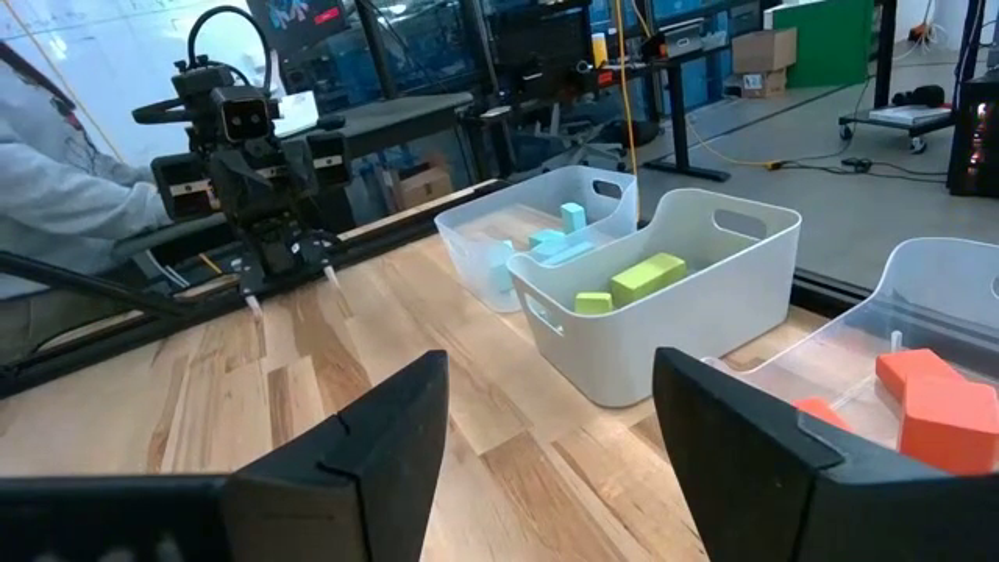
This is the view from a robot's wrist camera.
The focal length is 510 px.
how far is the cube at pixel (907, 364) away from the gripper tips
12in
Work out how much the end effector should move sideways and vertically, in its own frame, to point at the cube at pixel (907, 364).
right by 9in and down by 4in
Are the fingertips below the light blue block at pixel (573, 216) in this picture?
yes
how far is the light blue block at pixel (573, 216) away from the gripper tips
17in
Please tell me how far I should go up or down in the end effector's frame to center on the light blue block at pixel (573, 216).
down by 3in
